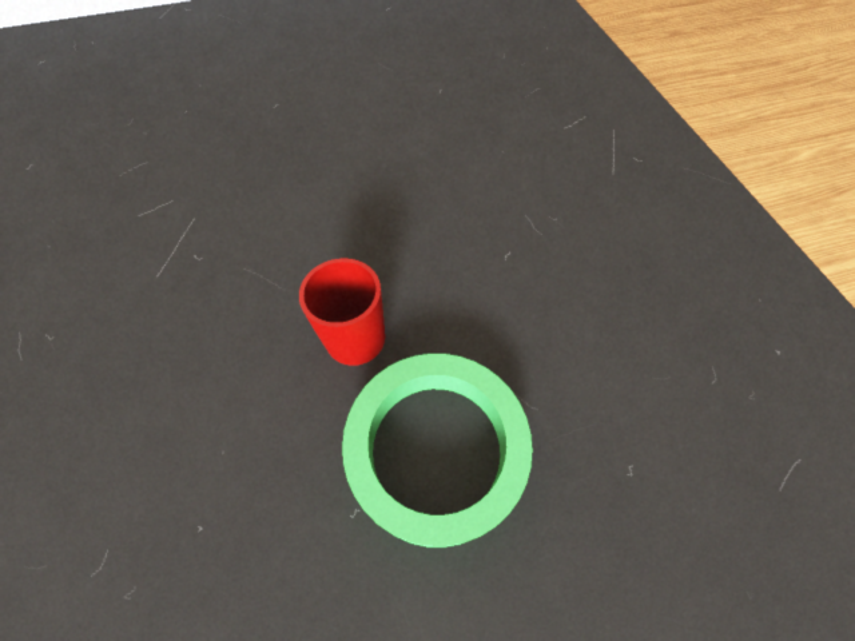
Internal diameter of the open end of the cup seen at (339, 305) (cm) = 4
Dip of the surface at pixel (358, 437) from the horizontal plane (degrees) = 0
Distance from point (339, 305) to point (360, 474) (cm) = 11
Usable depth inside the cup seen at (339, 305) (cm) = 6
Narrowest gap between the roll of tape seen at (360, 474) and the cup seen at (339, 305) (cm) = 2
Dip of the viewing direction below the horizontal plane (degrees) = 61
